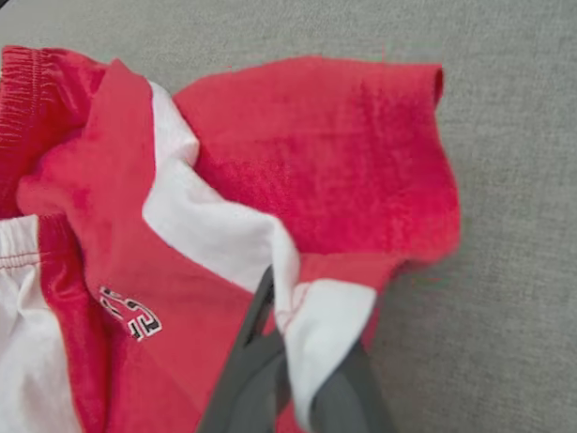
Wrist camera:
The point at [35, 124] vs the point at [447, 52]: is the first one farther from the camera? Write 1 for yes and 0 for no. 1
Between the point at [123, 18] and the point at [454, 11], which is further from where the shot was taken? The point at [123, 18]
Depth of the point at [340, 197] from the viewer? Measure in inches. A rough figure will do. Approx. 5 inches
